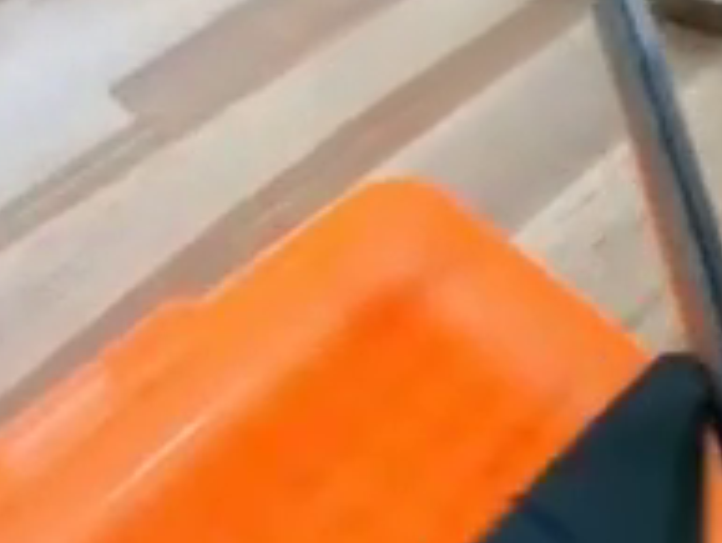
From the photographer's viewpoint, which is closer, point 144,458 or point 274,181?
point 144,458

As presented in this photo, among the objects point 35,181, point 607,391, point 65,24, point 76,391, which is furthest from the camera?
point 65,24

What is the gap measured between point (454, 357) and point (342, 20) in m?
0.13

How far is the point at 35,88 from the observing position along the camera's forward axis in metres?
0.38

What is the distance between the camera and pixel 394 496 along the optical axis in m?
0.32

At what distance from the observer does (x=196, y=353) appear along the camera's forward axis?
1.014ft

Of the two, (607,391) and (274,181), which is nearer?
(607,391)

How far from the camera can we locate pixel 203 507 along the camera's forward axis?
30.9cm

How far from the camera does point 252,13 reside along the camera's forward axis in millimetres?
402

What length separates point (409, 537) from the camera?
309 mm

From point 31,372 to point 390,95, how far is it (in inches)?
5.26

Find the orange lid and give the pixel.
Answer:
(218, 458)

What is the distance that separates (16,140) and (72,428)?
0.347 ft

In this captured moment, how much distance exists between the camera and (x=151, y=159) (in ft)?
1.21

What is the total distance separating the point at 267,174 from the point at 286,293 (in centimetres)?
5.8

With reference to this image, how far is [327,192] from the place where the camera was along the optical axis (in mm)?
368

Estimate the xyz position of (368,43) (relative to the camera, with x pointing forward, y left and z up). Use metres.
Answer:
(0.401, -0.003, 0.074)

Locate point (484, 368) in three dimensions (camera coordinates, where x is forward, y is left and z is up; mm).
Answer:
(335, -34, -27)
